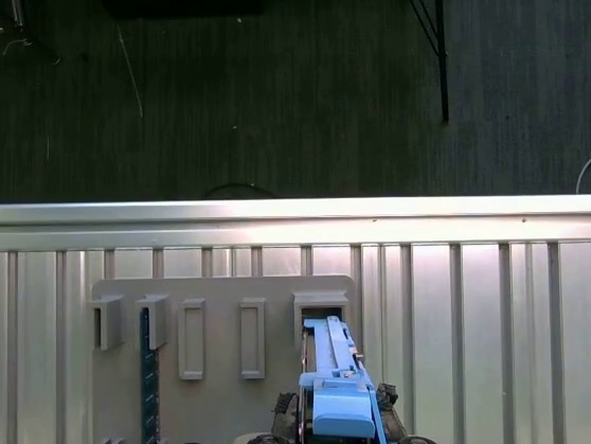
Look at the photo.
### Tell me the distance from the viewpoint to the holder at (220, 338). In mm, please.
Approx. 319 millimetres.

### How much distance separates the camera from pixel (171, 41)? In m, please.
Approx. 1.162 metres.

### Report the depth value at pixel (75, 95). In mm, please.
Approx. 1175 millimetres.

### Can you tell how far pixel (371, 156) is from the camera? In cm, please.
Approx. 112.8 centimetres.

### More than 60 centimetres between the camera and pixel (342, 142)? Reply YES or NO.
YES.

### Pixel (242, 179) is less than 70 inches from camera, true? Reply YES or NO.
YES.

